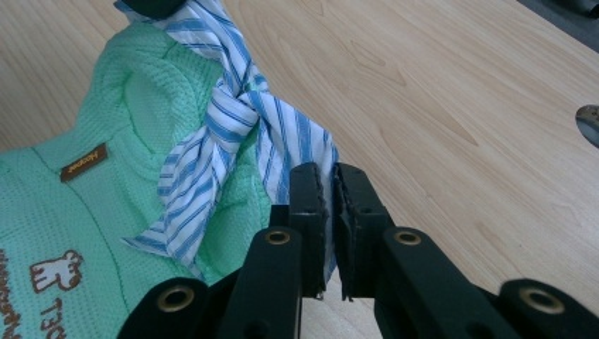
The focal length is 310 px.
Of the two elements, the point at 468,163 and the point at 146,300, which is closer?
the point at 146,300

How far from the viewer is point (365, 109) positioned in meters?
0.227

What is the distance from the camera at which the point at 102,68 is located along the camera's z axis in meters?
0.141

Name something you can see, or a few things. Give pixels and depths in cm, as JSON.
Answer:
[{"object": "small brown label", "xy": [84, 161], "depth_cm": 17.8}]

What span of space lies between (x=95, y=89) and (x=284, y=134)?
11.5 centimetres

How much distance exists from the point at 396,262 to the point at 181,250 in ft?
0.248

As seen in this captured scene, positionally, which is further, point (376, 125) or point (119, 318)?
point (376, 125)

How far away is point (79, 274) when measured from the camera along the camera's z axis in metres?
0.157

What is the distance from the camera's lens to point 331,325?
0.532 feet

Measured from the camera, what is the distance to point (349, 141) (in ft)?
0.700

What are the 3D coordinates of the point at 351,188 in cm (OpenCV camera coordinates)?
(1.5, 0.5, 8.5)

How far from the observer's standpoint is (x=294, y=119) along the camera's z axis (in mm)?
95

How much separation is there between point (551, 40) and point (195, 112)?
335mm

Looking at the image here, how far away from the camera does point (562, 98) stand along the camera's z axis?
25.2 cm

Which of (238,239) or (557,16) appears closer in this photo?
(238,239)

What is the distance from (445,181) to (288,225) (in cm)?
16.6

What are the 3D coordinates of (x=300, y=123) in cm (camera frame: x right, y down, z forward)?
(0.1, -1.4, 9.5)

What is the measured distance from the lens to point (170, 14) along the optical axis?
108mm
